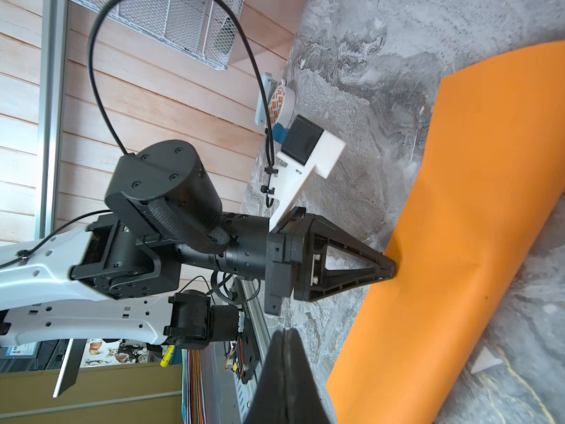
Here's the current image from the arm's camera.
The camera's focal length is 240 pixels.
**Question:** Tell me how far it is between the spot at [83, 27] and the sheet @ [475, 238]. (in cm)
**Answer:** 69.4 centimeters or so.

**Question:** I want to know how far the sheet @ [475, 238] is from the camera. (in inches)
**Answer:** The depth is 5.6 inches.

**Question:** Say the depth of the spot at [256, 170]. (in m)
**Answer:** About 0.625 meters from the camera.

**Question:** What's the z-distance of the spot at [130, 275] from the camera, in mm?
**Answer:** It's roughly 207 millimeters from the lens.

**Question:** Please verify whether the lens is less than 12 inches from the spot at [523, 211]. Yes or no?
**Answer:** yes

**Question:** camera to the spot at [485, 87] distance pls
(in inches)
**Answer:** The depth is 5.8 inches.

